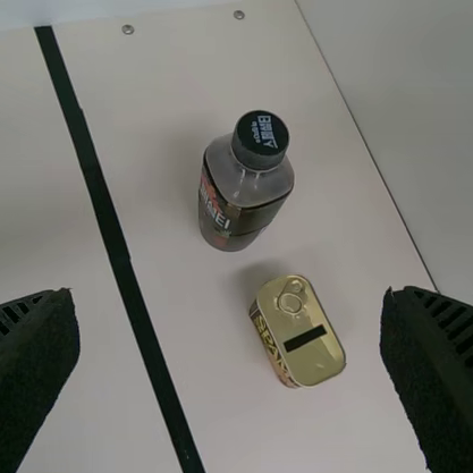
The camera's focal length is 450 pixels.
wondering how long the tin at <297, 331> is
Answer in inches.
3.9 inches.
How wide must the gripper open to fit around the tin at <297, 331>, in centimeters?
6.4 centimeters.
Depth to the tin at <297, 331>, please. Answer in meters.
0.399 meters.
